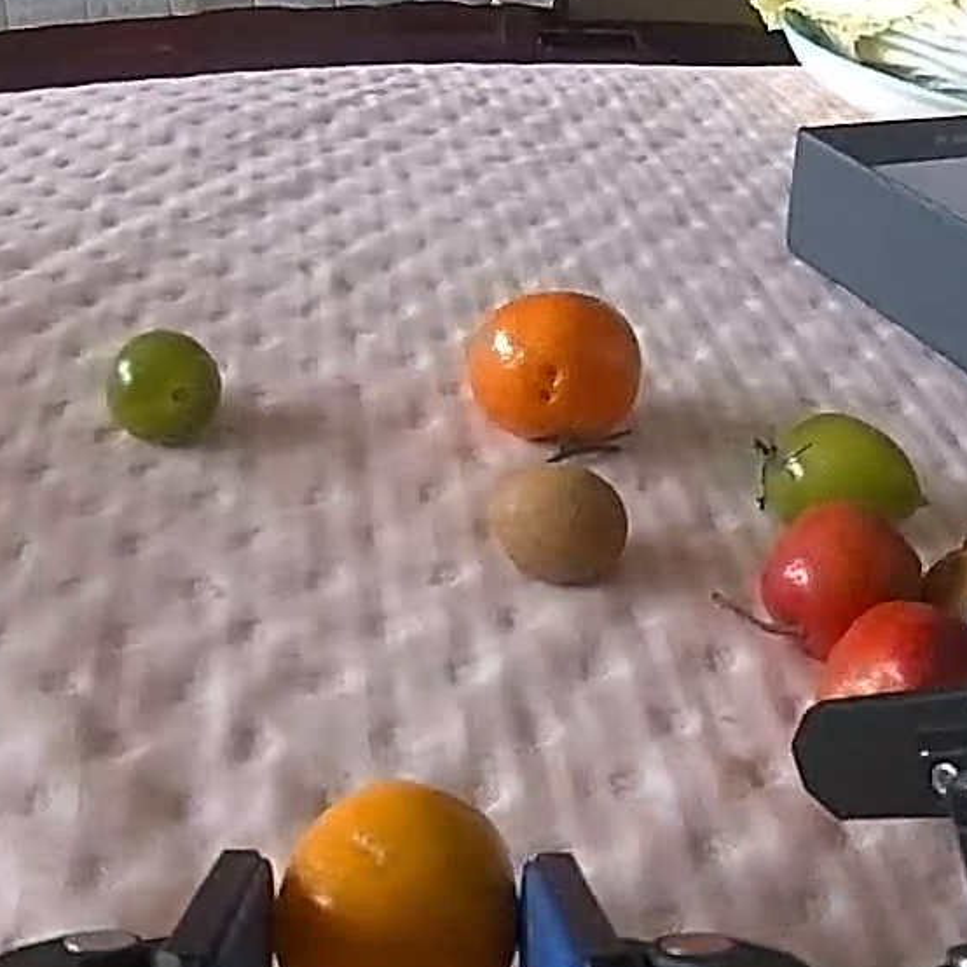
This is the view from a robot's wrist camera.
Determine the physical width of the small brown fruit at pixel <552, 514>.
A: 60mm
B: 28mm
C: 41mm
B

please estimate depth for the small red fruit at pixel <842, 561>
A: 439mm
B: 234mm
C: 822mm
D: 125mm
B

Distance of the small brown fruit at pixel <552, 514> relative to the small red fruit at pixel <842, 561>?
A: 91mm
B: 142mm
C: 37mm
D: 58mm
D

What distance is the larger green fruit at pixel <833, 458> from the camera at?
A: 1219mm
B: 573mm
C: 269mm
C

